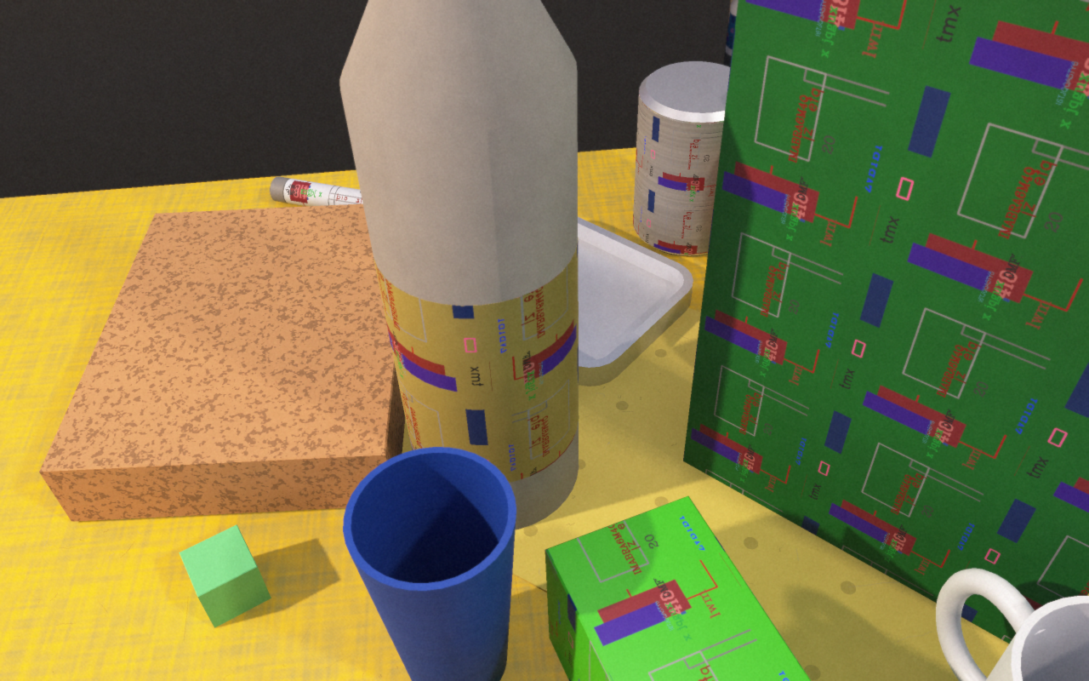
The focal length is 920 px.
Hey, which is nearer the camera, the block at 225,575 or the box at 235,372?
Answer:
The block is closest.
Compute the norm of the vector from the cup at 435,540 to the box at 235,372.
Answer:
roughly 170 millimetres
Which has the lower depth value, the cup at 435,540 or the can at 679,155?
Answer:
That's the cup.
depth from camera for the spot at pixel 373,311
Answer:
Depth: 532 millimetres.
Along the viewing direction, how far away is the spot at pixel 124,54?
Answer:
The camera is 884 millimetres from the spot at pixel 124,54.
